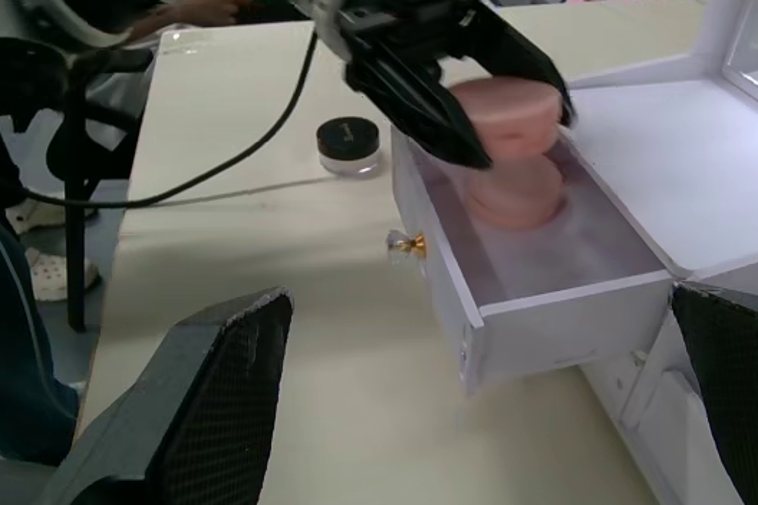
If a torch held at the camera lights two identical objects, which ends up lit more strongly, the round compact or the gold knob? the gold knob
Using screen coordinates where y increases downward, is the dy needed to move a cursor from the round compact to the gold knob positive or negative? positive
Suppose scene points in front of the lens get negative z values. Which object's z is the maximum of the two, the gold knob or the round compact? the gold knob
